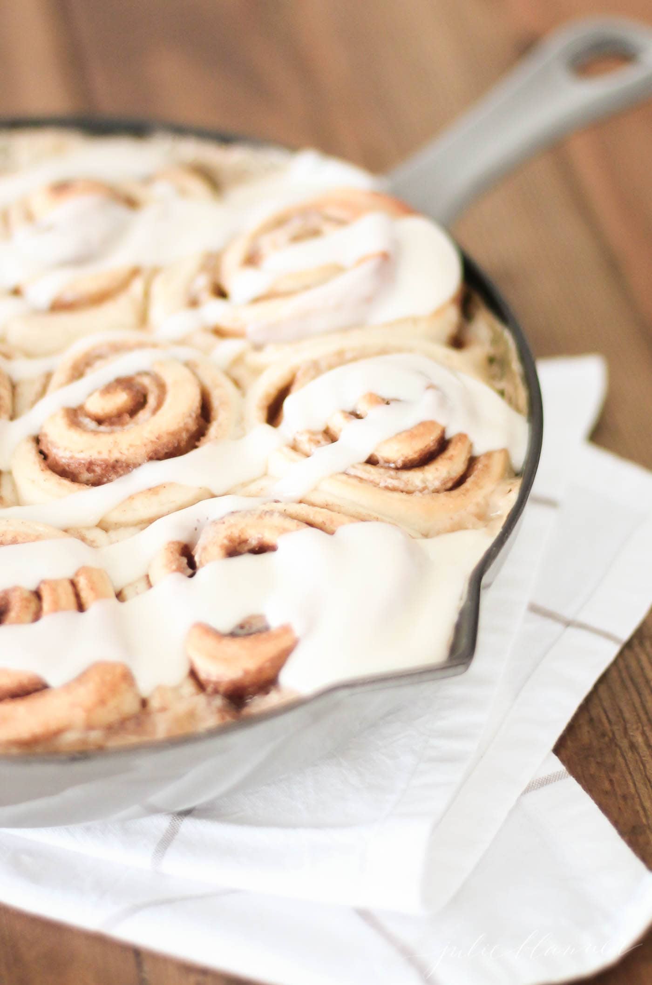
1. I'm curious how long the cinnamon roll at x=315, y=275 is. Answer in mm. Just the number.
90
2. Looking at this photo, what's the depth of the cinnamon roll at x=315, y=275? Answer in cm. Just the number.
42
